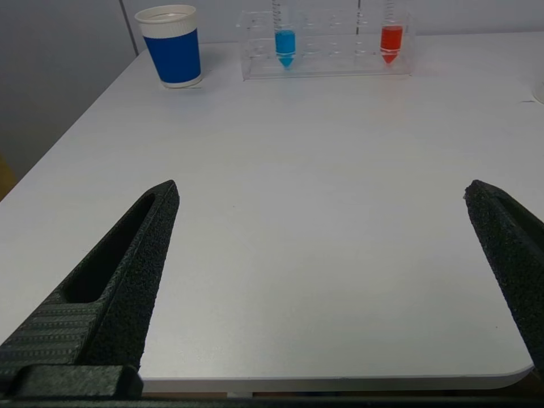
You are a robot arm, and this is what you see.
Tell which is farther away: pixel (114, 195) or pixel (293, 239).
pixel (114, 195)

What's the depth of pixel (154, 25) in this frame? A rough figure will do.
0.47 m

I'd like the distance from the camera to pixel (105, 51). A rough figure will do.
0.72 m

Under 0.3 m from the camera, pixel (267, 67)? True or false?
false

Depth reading at pixel (92, 200)? A rough figure will do.
0.35 m

Not the pixel distance, the real one: how far is pixel (92, 200) from pixel (154, 25)? A rough figure will do.
0.25 m

Say the depth of pixel (238, 240). A rough figure will do.
0.29 m

